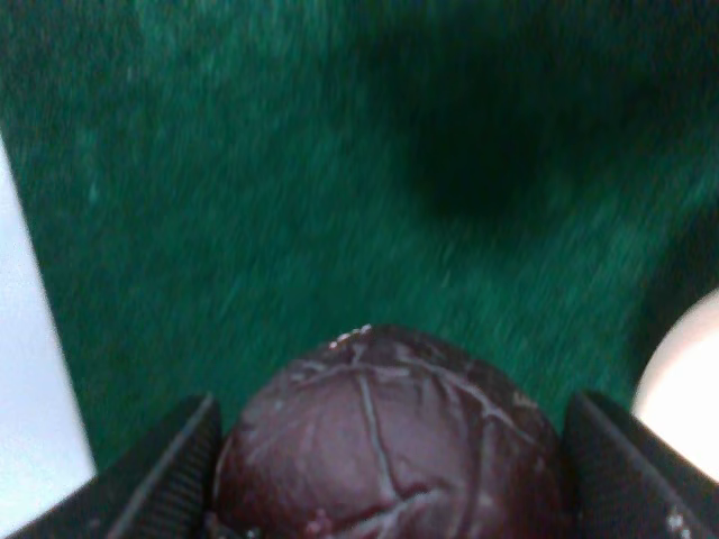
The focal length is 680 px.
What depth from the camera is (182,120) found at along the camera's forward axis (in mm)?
280

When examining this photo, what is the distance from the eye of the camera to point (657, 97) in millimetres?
214

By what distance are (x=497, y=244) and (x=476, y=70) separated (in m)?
0.060

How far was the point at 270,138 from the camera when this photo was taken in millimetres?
266

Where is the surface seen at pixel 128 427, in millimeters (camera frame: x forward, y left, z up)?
(309, 104, -73)

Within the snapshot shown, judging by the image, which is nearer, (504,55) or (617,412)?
(617,412)

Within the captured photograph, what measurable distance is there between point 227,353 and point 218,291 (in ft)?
0.086

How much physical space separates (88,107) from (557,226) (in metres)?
0.202

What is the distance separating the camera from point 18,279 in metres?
0.322

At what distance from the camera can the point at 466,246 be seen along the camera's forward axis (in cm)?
24.1

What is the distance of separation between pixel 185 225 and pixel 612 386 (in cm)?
17.6

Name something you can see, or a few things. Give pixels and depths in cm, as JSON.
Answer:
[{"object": "fruit", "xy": [388, 450], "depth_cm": 9.0}]

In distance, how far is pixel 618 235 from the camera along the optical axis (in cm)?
22.3

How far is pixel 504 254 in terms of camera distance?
23.7 cm

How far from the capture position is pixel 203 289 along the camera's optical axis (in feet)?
0.936

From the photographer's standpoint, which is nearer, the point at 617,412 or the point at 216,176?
the point at 617,412

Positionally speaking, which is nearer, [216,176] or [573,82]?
[573,82]

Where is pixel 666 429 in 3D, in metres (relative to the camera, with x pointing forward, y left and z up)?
(0.192, -0.086, -0.046)
